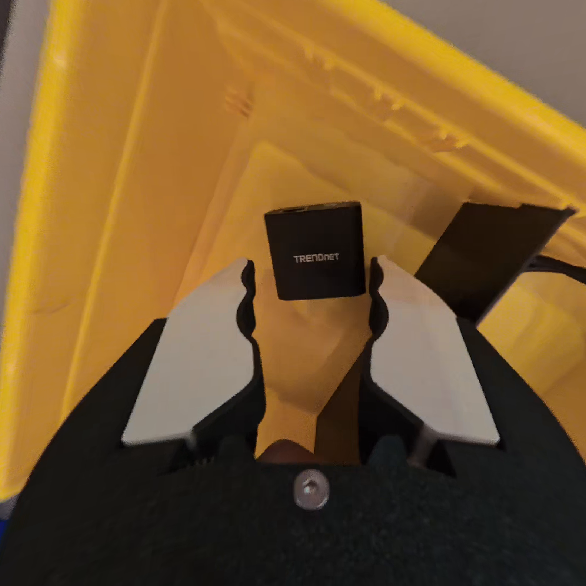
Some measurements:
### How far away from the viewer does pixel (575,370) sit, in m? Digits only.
0.19

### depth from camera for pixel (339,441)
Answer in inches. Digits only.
7

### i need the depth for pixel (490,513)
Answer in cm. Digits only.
5

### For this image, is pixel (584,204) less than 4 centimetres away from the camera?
no

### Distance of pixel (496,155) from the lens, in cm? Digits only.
9

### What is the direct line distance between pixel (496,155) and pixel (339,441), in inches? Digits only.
6

